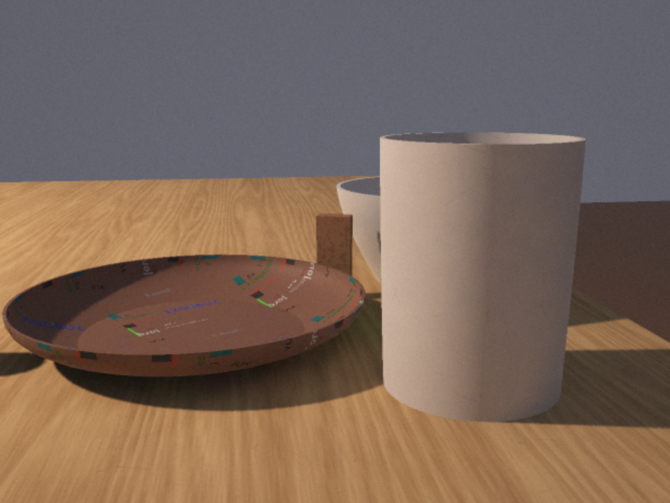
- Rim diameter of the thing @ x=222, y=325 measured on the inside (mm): 220
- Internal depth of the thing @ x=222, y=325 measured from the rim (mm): 26
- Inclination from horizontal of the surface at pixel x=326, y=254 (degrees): 90
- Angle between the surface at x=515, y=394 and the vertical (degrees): 2
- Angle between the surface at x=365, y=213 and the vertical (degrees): 17
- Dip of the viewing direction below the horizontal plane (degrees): 13
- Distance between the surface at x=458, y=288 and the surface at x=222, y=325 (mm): 200
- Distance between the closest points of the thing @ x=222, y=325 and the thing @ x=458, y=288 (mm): 24
